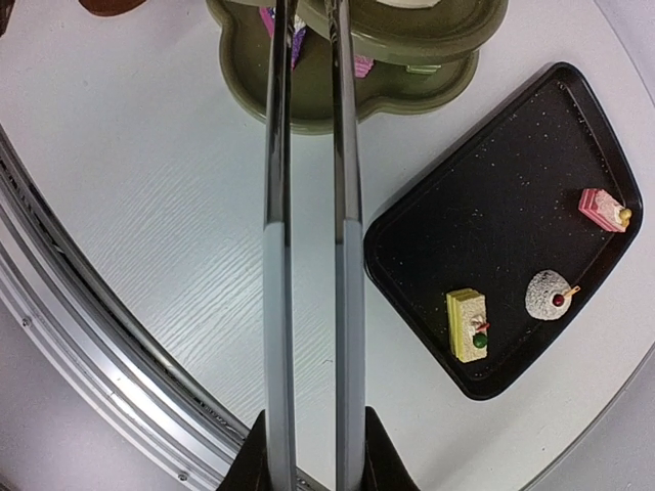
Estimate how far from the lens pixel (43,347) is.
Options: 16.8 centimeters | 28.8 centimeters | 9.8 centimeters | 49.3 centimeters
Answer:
28.8 centimeters
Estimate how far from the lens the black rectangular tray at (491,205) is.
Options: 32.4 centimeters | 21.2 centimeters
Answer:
32.4 centimeters
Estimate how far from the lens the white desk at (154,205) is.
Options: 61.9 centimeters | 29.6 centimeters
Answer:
29.6 centimeters
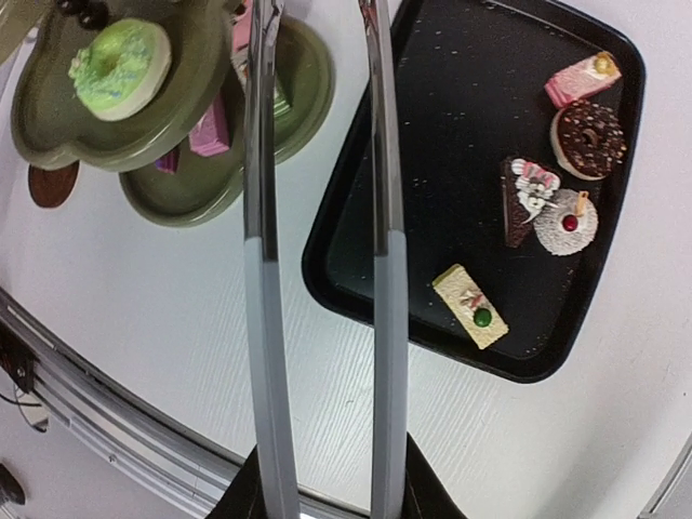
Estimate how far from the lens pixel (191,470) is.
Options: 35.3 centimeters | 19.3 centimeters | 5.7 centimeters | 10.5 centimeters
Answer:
35.3 centimeters
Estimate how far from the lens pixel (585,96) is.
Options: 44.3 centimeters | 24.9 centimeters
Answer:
24.9 centimeters
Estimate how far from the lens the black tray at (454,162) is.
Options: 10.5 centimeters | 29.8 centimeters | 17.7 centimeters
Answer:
29.8 centimeters
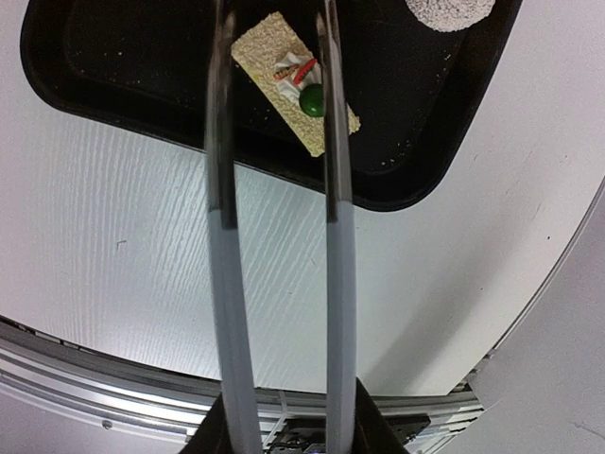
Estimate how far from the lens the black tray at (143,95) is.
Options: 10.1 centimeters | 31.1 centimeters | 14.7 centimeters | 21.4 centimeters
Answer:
14.7 centimeters
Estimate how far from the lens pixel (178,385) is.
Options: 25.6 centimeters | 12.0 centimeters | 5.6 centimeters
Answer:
25.6 centimeters
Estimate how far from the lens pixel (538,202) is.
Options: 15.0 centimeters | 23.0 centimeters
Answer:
23.0 centimeters
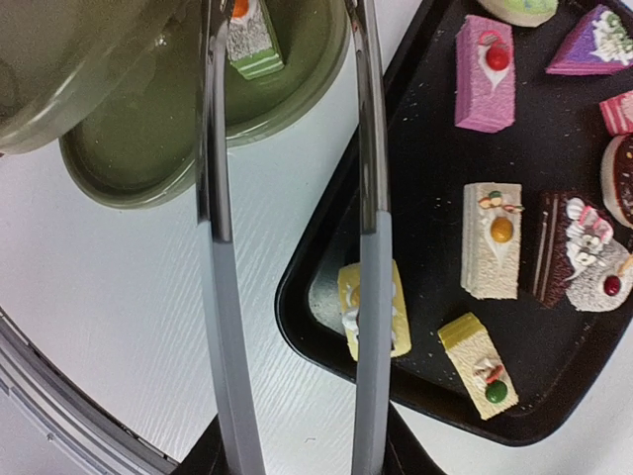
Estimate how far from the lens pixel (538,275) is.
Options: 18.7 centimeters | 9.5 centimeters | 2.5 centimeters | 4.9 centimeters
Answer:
18.7 centimeters
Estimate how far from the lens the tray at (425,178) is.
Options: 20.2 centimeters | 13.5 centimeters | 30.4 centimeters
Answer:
20.2 centimeters
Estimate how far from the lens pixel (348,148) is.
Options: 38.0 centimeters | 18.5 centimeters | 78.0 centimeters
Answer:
18.5 centimeters
